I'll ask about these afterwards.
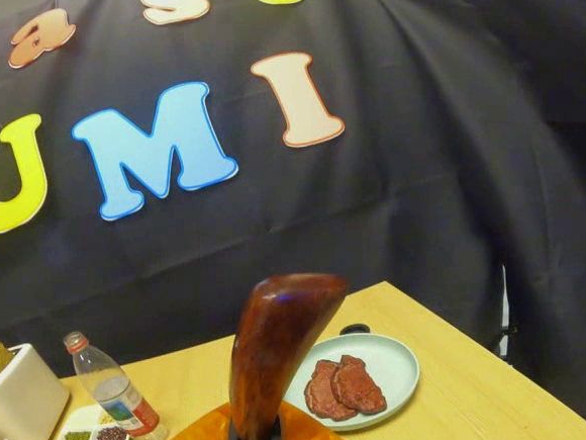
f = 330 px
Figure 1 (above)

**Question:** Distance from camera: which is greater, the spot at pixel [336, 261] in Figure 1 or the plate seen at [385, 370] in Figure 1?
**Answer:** the spot at pixel [336, 261] in Figure 1

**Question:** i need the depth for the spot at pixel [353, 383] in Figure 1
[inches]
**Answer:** 14.6 in

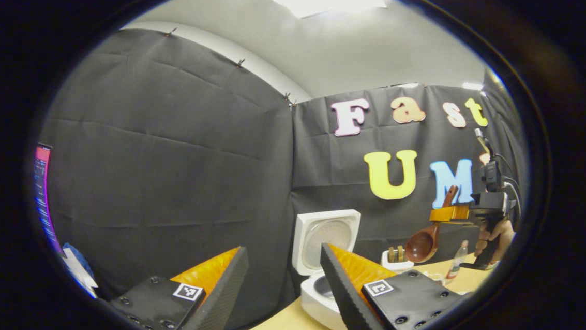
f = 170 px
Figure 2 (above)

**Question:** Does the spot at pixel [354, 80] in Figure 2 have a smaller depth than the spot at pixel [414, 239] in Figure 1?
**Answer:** no

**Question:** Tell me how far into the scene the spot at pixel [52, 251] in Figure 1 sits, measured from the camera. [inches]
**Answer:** 25.2 in

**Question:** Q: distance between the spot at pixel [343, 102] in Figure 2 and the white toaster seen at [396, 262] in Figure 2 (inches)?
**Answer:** 53.7 in

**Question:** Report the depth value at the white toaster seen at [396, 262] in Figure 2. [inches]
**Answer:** 19.8 in

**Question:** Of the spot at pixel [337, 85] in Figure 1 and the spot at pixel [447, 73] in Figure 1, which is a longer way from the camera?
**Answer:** the spot at pixel [337, 85] in Figure 1

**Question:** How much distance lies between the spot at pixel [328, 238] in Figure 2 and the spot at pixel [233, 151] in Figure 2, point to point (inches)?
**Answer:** 28.1 in

